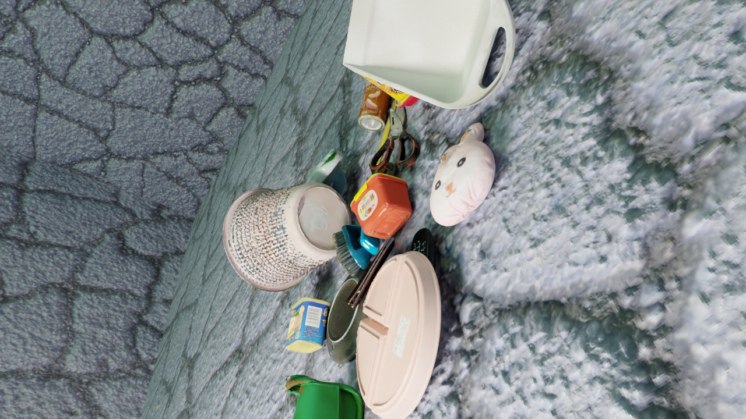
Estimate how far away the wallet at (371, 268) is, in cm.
83.3
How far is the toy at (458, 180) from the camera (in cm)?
73.6
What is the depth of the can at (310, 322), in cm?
100.4
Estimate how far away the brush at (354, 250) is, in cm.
95.3
